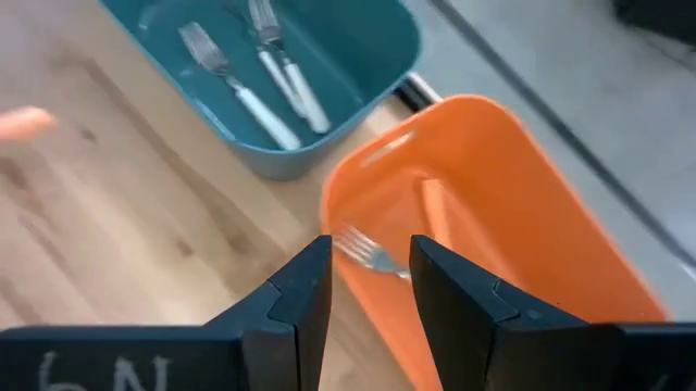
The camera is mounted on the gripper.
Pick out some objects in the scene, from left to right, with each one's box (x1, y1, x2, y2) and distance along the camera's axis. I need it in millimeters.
1. teal plastic bin: [101, 0, 420, 180]; 379 mm
2. fork with white handle: [179, 22, 301, 151]; 369 mm
3. fork with white handle: [248, 0, 331, 134]; 394 mm
4. orange plastic object: [321, 96, 666, 390]; 356 mm
5. fork with white handle: [333, 225, 411, 280]; 349 mm

